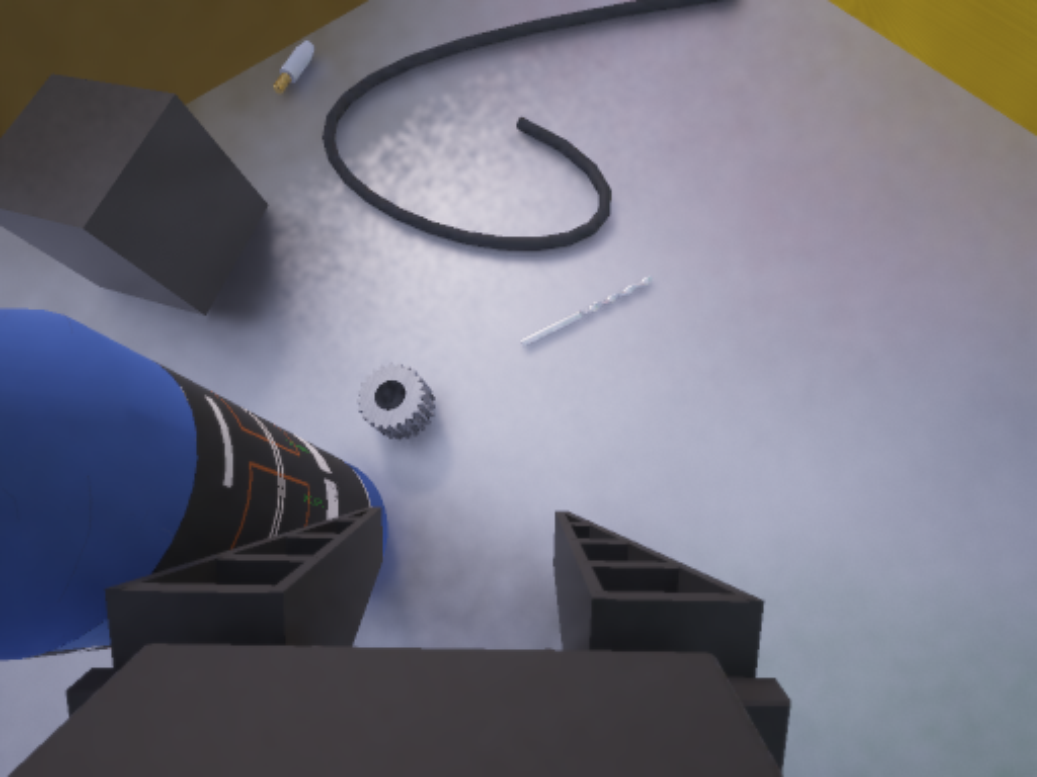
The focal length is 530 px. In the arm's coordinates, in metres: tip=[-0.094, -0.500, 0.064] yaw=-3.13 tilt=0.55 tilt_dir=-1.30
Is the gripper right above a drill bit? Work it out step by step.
Drill bit: pixel (580, 314)
Spot straight below the gripper: (497, 548)
Error right in the image ≈ 0.031 m
Error up in the image ≈ 0.093 m
Image right, in the arm's axes = (cos(yaw), sin(yaw)) = (cos(-3.13), sin(-3.13)) = (-1.000, -0.012)
Image up, in the arm's axes = (-sin(yaw), cos(yaw)) = (0.012, -1.000)
Move = error right × image right + error up × image up = 0.031 × (-1.000, -0.012) + 0.093 × (0.012, -1.000) = (-0.030, -0.093) m
New position = tip + move = (-0.094, -0.500) + (-0.030, -0.093) = (-0.124, -0.593) m
Distance to move = √((-0.030)² + (-0.093)²) = 0.098 m
Lined up (within 0.02 m)? 0.098 ≥ 0.02, so no
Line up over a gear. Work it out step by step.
Gear: pixel (391, 389)
Spot straight below the gripper: (497, 548)
Error right in the image ≈ -0.043 m
Error up in the image ≈ 0.060 m
Image right, in the arm's axes = (cos(yaw), sin(yaw)) = (cos(-3.13), sin(-3.13)) = (-1.000, -0.012)
Image up, in the arm's axes = (-sin(yaw), cos(yaw)) = (0.012, -1.000)
Move = error right × image right + error up × image up = -0.043 × (-1.000, -0.012) + 0.060 × (0.012, -1.000) = (0.044, -0.059) m
New position = tip + move = (-0.094, -0.500) + (0.044, -0.059) = (-0.050, -0.559) m
Distance to move = √(0.044² + (-0.059)²) = 0.074 m
Lined up already (within 0.02 m)? 0.074 ≥ 0.02, so no
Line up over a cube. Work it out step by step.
Cube: pixel (126, 191)
Spot straight below the gripper: (497, 548)
Error right in the image ≈ -0.134 m
Error up in the image ≈ 0.122 m
Image right, in the arm's axes = (cos(yaw), sin(yaw)) = (cos(-3.13), sin(-3.13)) = (-1.000, -0.012)
Image up, in the arm's axes = (-sin(yaw), cos(yaw)) = (0.012, -1.000)
Move = error right × image right + error up × image up = -0.134 × (-1.000, -0.012) + 0.122 × (0.012, -1.000) = (0.135, -0.120) m
New position = tip + move = (-0.094, -0.500) + (0.135, -0.120) = (0.041, -0.620) m
Distance to move = √(0.135² + (-0.120)²) = 0.181 m
Lined up already (within 0.02 m)? 0.181 ≥ 0.02, so no
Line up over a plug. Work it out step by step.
Plug: pixel (294, 65)
Spot straight below the gripper: (497, 548)
Error right in the image ≈ -0.119 m
Error up in the image ≈ 0.249 m
Image right, in the arm's axes = (cos(yaw), sin(yaw)) = (cos(-3.13), sin(-3.13)) = (-1.000, -0.012)
Image up, in the arm's axes = (-sin(yaw), cos(yaw)) = (0.012, -1.000)
Move = error right × image right + error up × image up = -0.119 × (-1.000, -0.012) + 0.249 × (0.012, -1.000) = (0.122, -0.248) m
New position = tip + move = (-0.094, -0.500) + (0.122, -0.248) = (0.028, -0.748) m
Distance to move = √(0.122² + (-0.248)²) = 0.276 m
Lined up already (within 0.02 m)? 0.276 ≥ 0.02, so no
